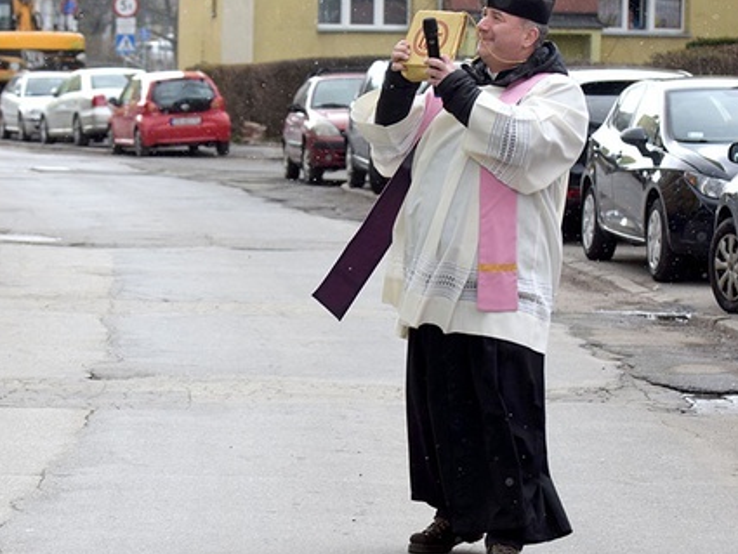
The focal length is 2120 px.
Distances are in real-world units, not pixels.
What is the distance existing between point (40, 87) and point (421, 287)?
40744 mm

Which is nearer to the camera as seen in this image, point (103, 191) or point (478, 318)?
point (478, 318)

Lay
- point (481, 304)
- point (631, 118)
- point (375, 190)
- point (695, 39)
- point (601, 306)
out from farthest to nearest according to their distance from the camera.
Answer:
point (695, 39) > point (375, 190) > point (631, 118) > point (601, 306) > point (481, 304)

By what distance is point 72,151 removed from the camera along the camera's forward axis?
4060 cm

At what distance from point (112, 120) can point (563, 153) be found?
33545 millimetres

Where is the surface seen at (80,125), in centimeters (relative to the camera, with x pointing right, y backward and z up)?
(-585, -4279, 307)

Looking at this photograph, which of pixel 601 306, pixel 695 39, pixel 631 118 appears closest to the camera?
pixel 601 306

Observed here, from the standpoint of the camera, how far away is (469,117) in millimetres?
6143

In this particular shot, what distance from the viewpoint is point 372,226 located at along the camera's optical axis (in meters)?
6.70

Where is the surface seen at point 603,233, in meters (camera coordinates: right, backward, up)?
(1.99, -18.06, 0.37)

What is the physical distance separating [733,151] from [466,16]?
7152mm

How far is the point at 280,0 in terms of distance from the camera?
51.3 metres

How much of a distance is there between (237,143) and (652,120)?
90.9ft

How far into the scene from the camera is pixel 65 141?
45.7 m

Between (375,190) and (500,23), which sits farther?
(375,190)

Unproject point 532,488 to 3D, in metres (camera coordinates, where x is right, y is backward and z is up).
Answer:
(0.49, -6.39, -0.64)

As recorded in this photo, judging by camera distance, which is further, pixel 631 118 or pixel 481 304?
pixel 631 118

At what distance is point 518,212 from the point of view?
20.8 feet

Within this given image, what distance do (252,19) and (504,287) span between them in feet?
149

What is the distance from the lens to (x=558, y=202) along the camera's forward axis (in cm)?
646

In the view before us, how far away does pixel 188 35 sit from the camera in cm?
5926

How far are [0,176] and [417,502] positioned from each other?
24.2 meters

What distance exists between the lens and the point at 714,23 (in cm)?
5245
